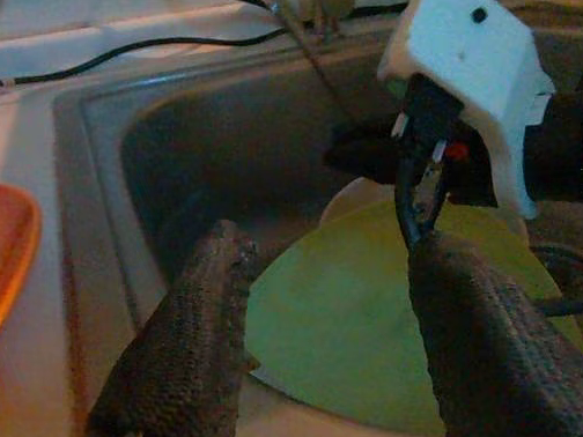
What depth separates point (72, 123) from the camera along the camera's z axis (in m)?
0.316

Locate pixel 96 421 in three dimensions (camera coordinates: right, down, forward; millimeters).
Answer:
(-25, 26, 60)

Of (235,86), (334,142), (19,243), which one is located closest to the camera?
(19,243)

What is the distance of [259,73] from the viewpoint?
415 millimetres

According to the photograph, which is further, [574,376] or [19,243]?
[19,243]

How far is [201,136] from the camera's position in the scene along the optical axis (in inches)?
15.64

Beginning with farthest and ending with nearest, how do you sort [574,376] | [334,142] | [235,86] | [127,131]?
1. [235,86]
2. [127,131]
3. [334,142]
4. [574,376]

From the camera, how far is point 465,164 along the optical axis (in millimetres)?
202

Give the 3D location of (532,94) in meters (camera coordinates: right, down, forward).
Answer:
(0.096, -0.049, 0.187)

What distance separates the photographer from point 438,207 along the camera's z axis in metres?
0.204

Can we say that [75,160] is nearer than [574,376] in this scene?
No

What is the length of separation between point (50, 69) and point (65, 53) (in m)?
0.019

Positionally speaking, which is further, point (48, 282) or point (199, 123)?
point (199, 123)

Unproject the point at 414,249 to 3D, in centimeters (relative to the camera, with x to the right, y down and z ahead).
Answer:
(2.7, 0.7, 10.2)

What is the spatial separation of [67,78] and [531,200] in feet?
1.252

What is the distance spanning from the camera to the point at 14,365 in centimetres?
14.9

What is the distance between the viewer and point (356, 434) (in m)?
0.116

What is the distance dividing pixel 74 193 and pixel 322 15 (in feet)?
0.998

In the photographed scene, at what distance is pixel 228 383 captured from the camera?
68 millimetres

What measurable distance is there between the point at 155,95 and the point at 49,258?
0.210 metres

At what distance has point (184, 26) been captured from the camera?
1.479 ft

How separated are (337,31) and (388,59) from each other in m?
0.318

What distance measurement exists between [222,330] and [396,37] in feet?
0.450
